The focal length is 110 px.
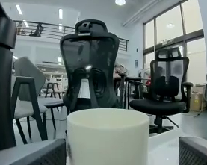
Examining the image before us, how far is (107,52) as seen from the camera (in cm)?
88.4

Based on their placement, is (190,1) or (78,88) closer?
(78,88)

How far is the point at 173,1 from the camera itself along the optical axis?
3.535m

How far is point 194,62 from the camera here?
310.3 cm

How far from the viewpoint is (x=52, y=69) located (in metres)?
5.621

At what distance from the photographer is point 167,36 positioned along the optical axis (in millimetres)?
4164

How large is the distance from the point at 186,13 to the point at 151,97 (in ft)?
14.004

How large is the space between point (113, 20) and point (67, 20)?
2582 millimetres

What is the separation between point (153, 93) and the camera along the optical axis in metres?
1.338

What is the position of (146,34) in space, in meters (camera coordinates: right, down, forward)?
(2.217, -2.558, 5.390)

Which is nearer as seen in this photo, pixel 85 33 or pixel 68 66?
pixel 85 33

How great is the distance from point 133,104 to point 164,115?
12.18 inches

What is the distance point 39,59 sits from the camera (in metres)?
5.112

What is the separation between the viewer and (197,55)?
9.911 feet

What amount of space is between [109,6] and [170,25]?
3451 mm

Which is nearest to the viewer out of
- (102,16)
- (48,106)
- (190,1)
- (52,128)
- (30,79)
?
(30,79)

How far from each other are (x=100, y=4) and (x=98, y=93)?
20.358ft

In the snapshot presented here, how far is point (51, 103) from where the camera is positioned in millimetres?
1006

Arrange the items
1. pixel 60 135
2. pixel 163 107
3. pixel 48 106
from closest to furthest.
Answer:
pixel 163 107 < pixel 48 106 < pixel 60 135

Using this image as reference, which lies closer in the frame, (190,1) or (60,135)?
(60,135)

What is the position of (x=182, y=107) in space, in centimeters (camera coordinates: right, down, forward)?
(66.3, 21.4, 79.8)

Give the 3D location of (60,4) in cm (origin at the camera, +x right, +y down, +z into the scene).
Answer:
(-233.3, -395.0, 507.7)

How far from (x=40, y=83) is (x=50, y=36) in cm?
547.0
